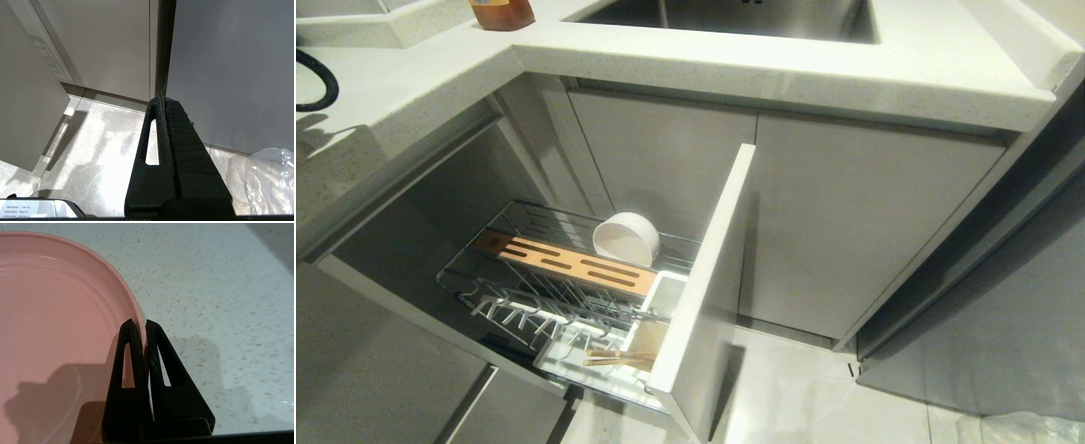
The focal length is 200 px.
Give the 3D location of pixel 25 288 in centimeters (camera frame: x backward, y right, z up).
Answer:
(-17.6, -11.2, 4.2)

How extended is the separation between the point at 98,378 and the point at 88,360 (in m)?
0.02

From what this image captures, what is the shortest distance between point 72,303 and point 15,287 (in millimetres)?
59

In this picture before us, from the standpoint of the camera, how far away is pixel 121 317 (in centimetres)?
15.6

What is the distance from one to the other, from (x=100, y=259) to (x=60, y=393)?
0.11 meters

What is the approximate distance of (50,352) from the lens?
0.16 metres

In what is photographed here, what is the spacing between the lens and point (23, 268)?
182 mm

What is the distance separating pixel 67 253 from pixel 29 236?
0.04 meters

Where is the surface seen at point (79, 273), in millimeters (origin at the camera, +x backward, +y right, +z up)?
(-176, -61, 55)

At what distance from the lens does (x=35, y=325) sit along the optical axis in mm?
165

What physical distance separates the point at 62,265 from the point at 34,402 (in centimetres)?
12.1

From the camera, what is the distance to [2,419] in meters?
0.13

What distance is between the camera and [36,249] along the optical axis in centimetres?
17.6

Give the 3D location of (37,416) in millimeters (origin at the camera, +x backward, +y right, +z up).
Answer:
(-137, -79, -60)

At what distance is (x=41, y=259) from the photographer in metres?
0.18

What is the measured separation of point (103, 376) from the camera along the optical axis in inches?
5.75

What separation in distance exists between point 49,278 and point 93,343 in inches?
3.06

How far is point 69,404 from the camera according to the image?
0.456ft
